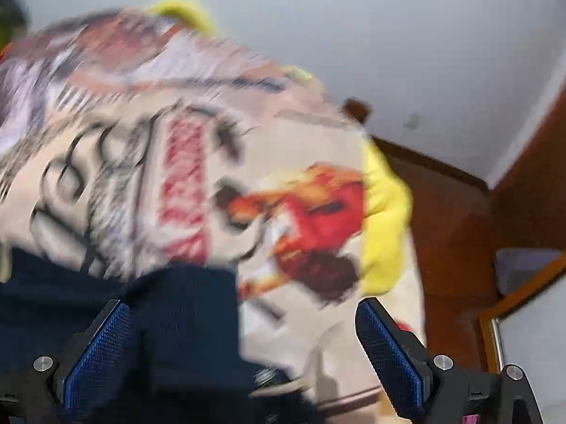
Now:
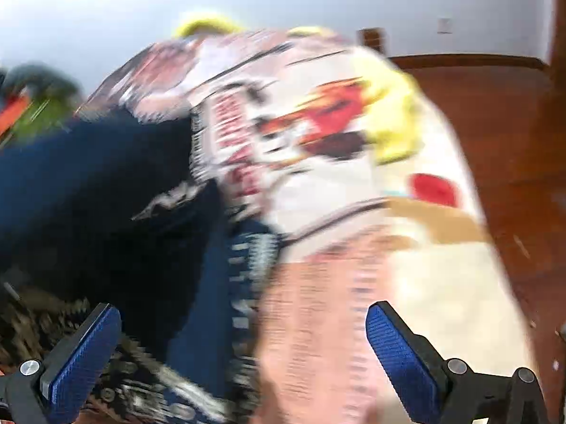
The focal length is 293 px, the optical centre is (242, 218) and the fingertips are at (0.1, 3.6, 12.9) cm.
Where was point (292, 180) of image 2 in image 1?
[261, 326]
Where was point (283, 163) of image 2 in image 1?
[252, 285]
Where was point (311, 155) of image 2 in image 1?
[289, 280]
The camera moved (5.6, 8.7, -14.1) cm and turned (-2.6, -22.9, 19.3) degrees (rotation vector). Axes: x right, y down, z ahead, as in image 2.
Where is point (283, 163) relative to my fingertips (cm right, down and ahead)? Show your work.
Match in image 1: (252, 285)
Lens distortion: small
Corrected for the turn = (252, 285) rotated by (2.6, 22.9, -19.3) degrees = (398, 249)
Parallax in x = 398 - 283 = 115 px
Pixels from centre = 398 - 242 = 156 px
Depth = (focal length * move right - pixels from centre * move ahead) / parallax = (293 * 5.6 - 156 * (-14.1)) / 115 = (1640.8 - (-2199.6)) / 115 = 3840.4 / 115 = 33.4 cm
Right of the camera: about 4.8 cm
Down from the camera: about -6.4 cm
Offset = (right, down, depth) - fingertips = (4.8, -6.4, 33.4) - (0.1, 3.6, 12.9) = (4.7, -10.0, 20.5) cm
Between the fingers? no
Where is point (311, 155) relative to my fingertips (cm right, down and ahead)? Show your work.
Match in image 1: (289, 280)
Lens distortion: small
Corrected for the turn = (289, 280) rotated by (2.6, 22.9, -19.3) degrees = (442, 232)
Parallax in x = 442 - 311 = 131 px
Pixels from centre = 442 - 242 = 200 px
Depth = (focal length * move right - pixels from centre * move ahead) / parallax = (293 * 5.6 - 200 * (-14.1)) / 131 = (1640.8 - (-2820)) / 131 = 4460.8 / 131 = 34.1 cm
Right of the camera: about 8.3 cm
Down from the camera: about -7.5 cm
Offset = (right, down, depth) - fingertips = (8.3, -7.5, 34.1) - (0.1, 3.6, 12.9) = (8.2, -11.1, 21.2) cm
Between the fingers? no
